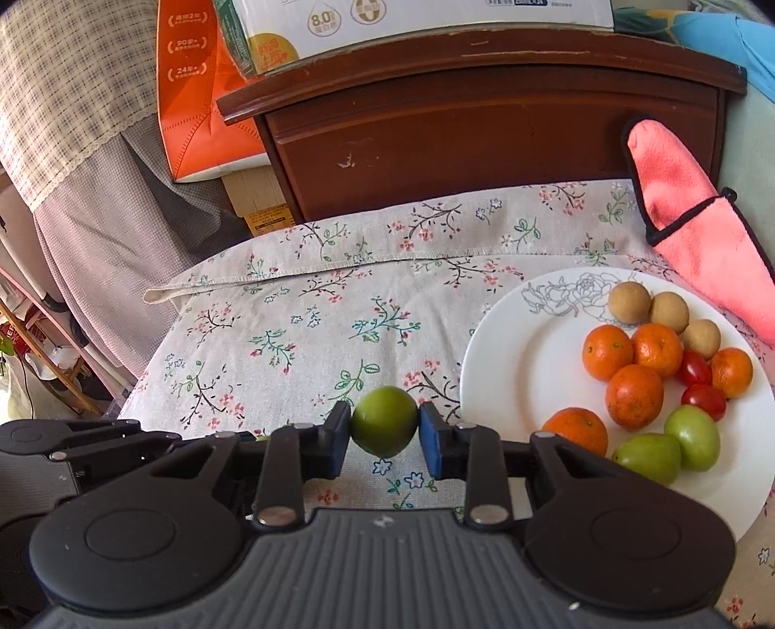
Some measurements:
the green fruit @ 383,424 width, estimated - 24 millimetres
the green fruit @ 383,424 compared to the white plate, nearer - the green fruit
real distance the white plate @ 523,370 to the green fruit @ 383,424 - 97 millimetres
